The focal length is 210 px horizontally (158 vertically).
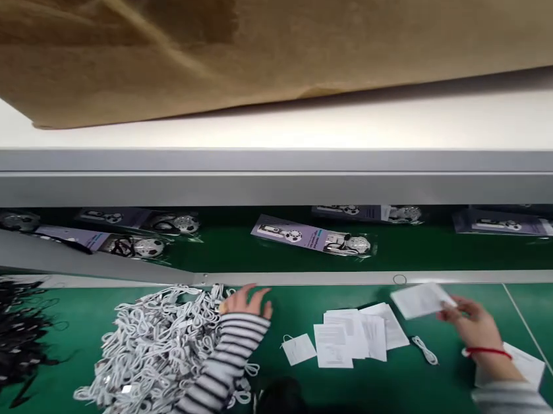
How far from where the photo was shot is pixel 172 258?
0.677m

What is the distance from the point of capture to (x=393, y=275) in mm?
508

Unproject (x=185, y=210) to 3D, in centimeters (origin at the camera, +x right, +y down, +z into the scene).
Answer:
(-27.2, 1.7, 65.0)

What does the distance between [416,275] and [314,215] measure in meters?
0.341

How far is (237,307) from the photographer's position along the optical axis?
38.8cm

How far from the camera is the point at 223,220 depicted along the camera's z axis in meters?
0.636

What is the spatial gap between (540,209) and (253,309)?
0.865 meters

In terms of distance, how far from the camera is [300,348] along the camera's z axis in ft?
1.415

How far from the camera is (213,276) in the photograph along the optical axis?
545 millimetres

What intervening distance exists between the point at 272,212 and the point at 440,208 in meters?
0.481

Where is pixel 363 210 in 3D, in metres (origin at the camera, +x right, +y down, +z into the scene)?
(0.246, 0.014, 0.564)

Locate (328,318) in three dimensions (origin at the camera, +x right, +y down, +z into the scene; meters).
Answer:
(0.121, 0.345, 0.458)

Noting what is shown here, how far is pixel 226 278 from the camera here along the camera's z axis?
0.535 m

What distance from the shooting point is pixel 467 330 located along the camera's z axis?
29.8cm

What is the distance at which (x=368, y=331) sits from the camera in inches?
16.19
